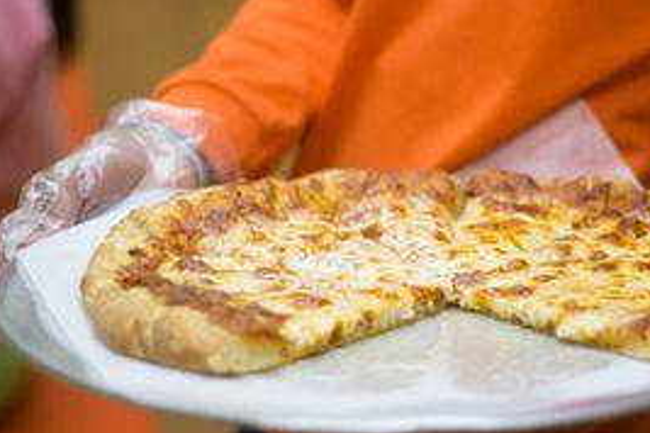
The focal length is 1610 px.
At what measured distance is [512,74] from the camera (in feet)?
4.01

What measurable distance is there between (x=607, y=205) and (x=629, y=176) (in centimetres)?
3

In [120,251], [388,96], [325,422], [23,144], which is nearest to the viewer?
[325,422]

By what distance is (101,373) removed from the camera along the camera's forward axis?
0.97 metres

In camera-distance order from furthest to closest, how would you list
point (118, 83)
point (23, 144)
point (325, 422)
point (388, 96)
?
point (118, 83) > point (23, 144) > point (388, 96) > point (325, 422)

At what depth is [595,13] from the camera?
3.93 ft

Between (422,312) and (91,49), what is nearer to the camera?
(422,312)

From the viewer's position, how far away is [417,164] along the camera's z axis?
131 cm

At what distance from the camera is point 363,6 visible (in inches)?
50.8

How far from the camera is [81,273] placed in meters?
1.09

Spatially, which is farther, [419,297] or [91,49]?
[91,49]

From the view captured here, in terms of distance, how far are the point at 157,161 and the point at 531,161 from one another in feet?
0.98

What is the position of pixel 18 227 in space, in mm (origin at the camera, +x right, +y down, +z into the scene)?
(-211, 7, 1128)

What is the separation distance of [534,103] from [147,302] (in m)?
0.37

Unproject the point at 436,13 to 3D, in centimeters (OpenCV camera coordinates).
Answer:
(9, -16, 126)

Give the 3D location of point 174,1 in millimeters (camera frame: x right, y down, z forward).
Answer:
(-395, -565, 4225)

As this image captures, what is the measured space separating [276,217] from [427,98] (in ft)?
0.53

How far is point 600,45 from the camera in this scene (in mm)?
1204

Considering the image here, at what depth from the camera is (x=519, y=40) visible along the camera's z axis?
3.99 ft

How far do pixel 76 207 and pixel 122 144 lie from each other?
2.4 inches

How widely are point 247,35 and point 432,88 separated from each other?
166 mm

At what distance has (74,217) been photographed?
1.16m

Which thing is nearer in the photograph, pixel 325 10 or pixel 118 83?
pixel 325 10
